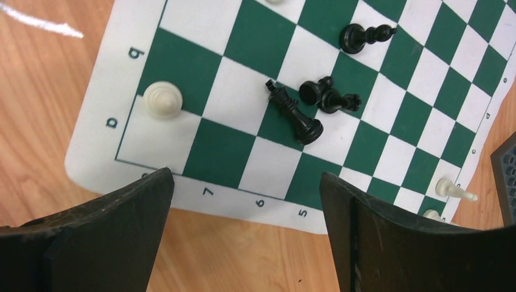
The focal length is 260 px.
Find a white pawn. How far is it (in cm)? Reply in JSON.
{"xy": [162, 94], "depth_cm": 13.7}
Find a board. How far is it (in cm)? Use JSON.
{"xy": [431, 78], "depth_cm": 21.6}
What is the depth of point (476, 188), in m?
0.28
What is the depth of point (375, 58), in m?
0.19
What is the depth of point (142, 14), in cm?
13.0
